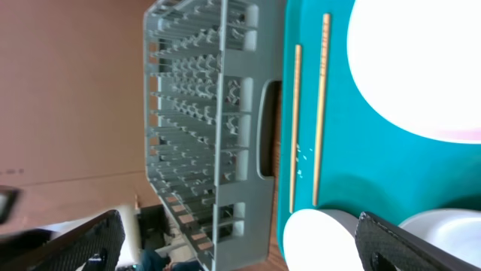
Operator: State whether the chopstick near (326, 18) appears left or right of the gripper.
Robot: Right
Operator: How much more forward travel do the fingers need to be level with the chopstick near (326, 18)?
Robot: Approximately 0.249 m
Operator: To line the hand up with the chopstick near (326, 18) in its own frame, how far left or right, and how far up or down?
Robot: 0.103 m to the right; 0.077 m up
